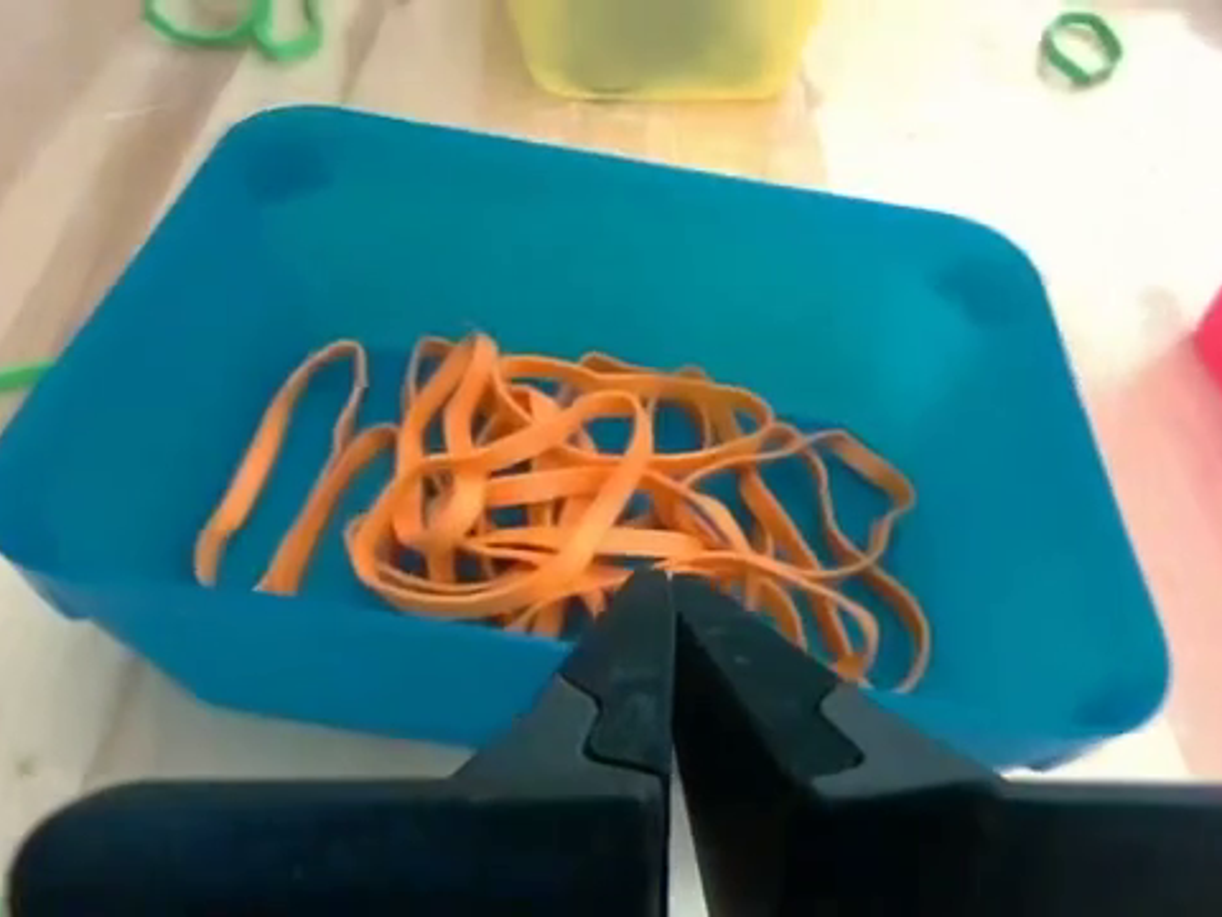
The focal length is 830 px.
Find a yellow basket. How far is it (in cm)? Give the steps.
Position in the image: (612, 49)
Edges: (523, 49), (803, 49)
Apparent size = 803 − 523 = 280 px
True size ≈ 11.5 cm
Depth = focal length × true size / apparent size = 830 × 11.5 / 280 = 34.1 cm
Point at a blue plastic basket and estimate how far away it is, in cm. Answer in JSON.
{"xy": [380, 230], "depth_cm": 21.1}
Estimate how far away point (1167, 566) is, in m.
0.224
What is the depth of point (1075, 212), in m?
0.330
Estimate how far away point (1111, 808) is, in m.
0.035
